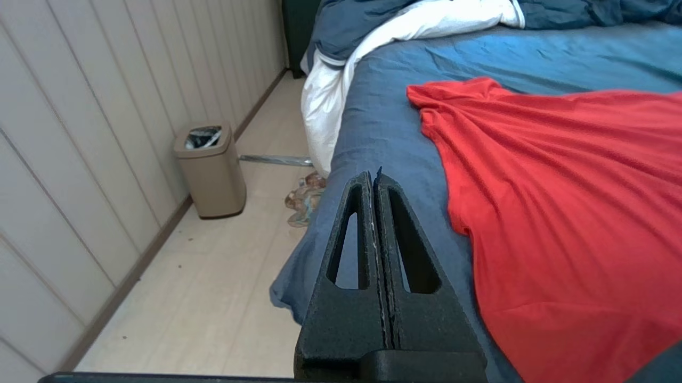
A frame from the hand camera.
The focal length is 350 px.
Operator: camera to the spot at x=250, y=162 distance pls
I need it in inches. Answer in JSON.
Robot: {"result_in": 53.6}
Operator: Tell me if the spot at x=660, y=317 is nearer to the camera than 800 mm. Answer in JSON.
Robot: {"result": true}
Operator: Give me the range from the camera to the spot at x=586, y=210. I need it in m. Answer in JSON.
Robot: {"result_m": 0.379}
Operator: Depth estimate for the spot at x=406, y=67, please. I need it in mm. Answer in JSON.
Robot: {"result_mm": 719}
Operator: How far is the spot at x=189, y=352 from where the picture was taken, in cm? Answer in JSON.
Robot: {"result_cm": 78.0}
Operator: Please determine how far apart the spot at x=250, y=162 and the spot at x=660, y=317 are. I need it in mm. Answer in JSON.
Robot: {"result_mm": 1253}
